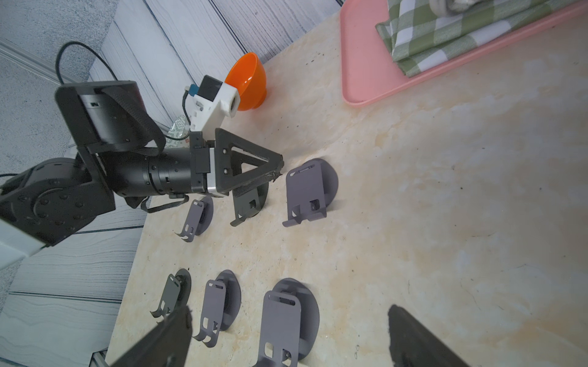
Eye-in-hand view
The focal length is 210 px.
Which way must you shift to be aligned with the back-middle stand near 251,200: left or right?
left
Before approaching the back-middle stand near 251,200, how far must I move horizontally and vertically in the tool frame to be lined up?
left: 0.067 meters and down: 0.076 meters
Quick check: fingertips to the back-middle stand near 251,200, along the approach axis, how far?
0.244 meters
